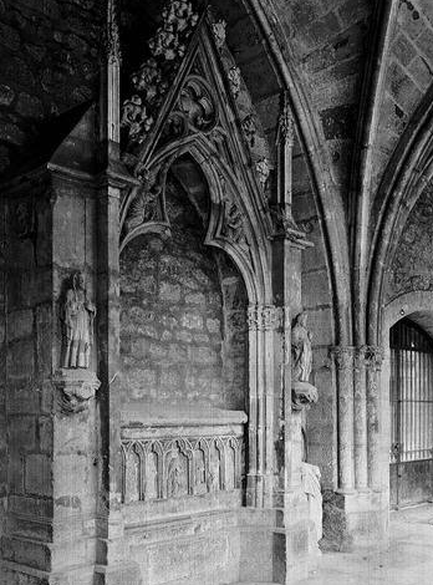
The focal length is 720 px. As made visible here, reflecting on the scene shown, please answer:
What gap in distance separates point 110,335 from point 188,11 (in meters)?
2.36

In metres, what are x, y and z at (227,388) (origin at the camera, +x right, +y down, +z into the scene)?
(0.08, 0.77, 5.75)

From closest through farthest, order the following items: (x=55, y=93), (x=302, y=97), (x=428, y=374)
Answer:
(x=55, y=93) → (x=302, y=97) → (x=428, y=374)

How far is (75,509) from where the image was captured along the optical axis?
415cm

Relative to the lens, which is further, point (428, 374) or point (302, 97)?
point (428, 374)

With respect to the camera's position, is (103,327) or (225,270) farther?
(225,270)

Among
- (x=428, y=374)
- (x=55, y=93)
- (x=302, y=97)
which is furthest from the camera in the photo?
(x=428, y=374)

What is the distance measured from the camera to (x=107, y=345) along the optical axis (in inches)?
171

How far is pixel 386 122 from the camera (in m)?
6.87

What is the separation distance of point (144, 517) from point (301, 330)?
1915 millimetres

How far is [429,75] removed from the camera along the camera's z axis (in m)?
6.81

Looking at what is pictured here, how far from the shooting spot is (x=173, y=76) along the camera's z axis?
16.2 feet

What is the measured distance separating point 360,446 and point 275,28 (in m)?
3.90

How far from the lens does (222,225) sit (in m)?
5.52

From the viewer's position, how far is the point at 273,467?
18.0 feet

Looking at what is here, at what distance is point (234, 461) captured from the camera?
18.0 feet

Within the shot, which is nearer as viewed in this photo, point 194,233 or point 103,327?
point 103,327

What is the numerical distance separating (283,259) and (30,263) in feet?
6.94

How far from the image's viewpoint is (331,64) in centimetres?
653

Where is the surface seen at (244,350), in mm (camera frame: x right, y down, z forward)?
(222, 459, 5684)

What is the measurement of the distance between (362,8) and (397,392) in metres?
4.87

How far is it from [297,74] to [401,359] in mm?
4282

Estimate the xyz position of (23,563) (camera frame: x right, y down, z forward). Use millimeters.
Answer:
(-1134, 1586, 4196)
